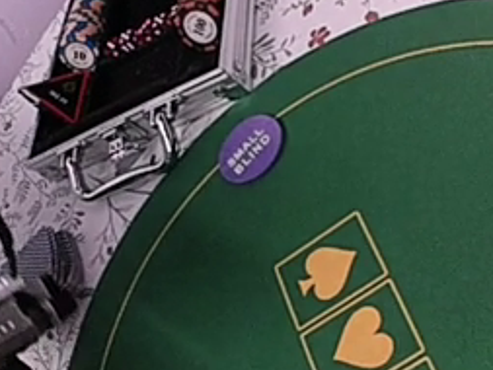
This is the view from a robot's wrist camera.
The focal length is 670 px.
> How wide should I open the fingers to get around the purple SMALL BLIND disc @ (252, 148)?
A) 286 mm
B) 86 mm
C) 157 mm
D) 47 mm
D)
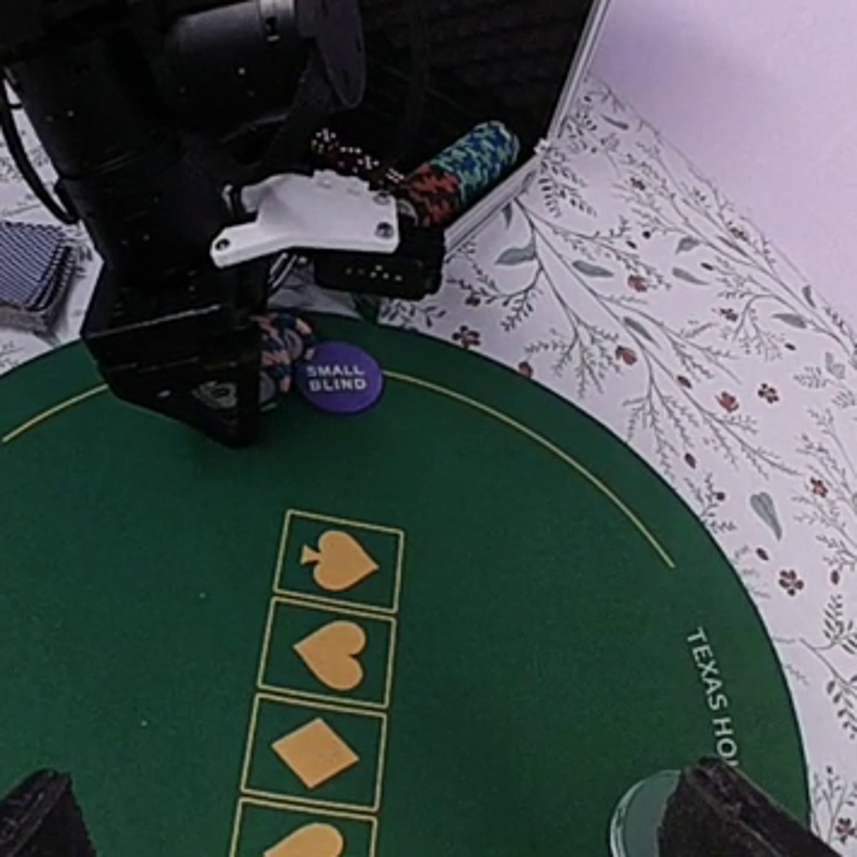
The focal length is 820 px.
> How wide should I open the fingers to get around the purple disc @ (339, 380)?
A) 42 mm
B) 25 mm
A)
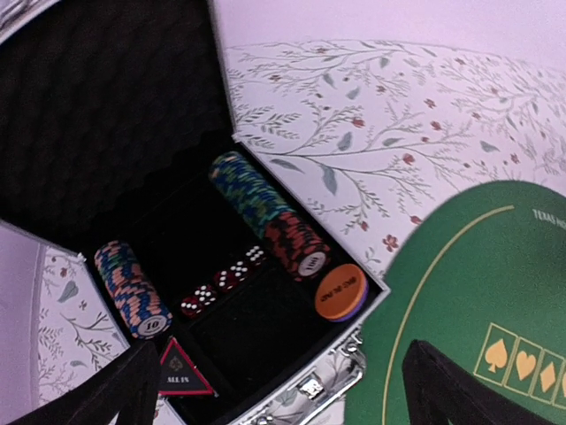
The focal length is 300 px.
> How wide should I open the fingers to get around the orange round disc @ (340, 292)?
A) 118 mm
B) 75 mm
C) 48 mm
C)
